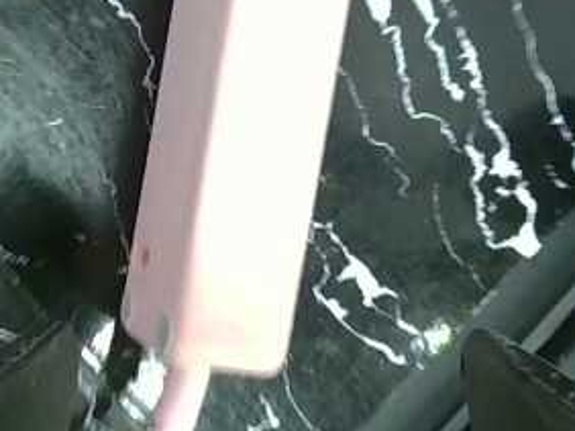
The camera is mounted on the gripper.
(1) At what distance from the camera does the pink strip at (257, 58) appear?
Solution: Roughly 17.2 centimetres.
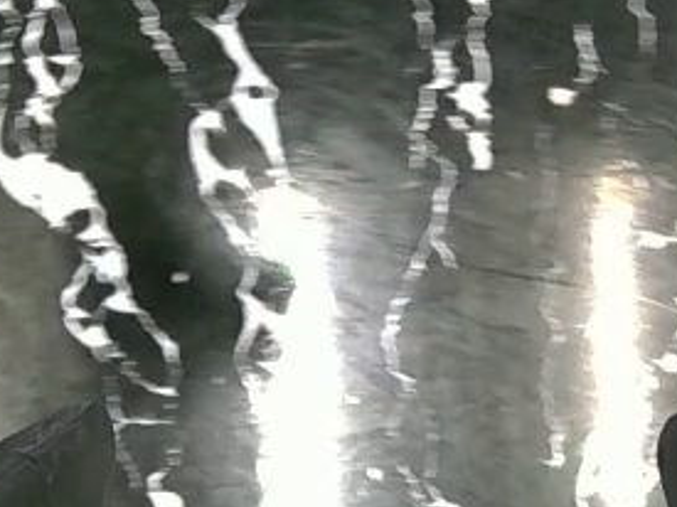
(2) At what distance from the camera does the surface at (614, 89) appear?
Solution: Roughly 30.9 centimetres.
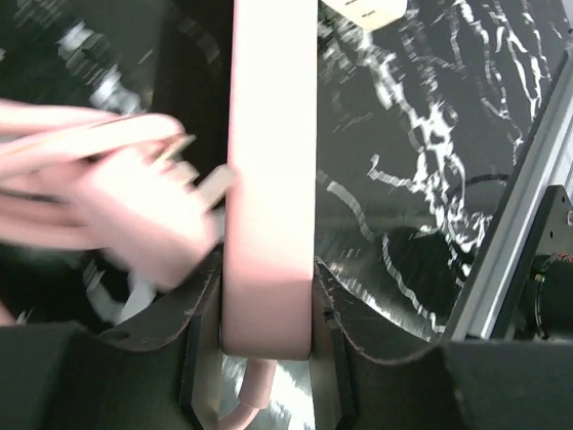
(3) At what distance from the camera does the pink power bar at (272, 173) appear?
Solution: Roughly 11.7 centimetres.
